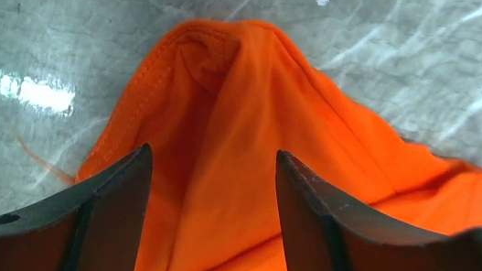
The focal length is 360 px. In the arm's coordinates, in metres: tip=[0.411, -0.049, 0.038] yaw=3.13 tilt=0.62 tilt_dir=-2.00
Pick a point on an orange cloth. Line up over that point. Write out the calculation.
Orange cloth: pixel (223, 95)
Spot straight below the gripper: (207, 146)
Error right in the image ≈ 0.007 m
Error up in the image ≈ 0.023 m
Image right, in the arm's axes = (cos(yaw), sin(yaw)) = (cos(3.13), sin(3.13)) = (-1.000, 0.012)
Image up, in the arm's axes = (-sin(yaw), cos(yaw)) = (-0.012, -1.000)
Move = error right * image right + error up * image up = 0.007 * (-1.000, 0.012) + 0.023 * (-0.012, -1.000) = (-0.007, -0.023) m
Target = tip + move = (0.411, -0.049) + (-0.007, -0.023) = (0.404, -0.072) m
Length of the move = sqrt((-0.007)^2 + (-0.023)^2) = 0.024 m
Lined up already (within 0.02 m)? 0.024 >= 0.02, so no
